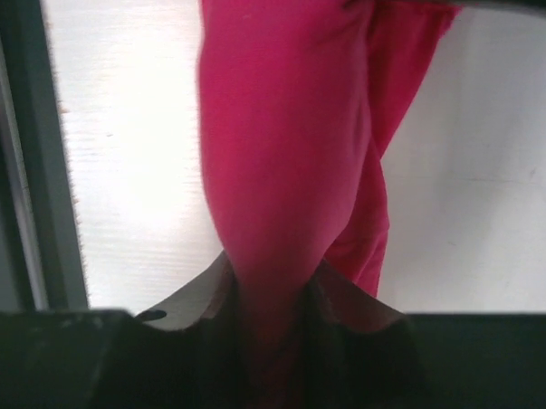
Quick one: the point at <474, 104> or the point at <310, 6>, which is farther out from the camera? the point at <474, 104>
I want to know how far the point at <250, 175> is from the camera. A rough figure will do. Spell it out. ten centimetres
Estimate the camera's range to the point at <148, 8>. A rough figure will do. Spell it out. fifteen centimetres
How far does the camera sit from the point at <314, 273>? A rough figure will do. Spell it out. eleven centimetres
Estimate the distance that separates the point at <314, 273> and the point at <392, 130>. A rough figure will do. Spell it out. eight centimetres
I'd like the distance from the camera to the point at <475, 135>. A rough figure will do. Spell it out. sixteen centimetres
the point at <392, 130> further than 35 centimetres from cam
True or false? false
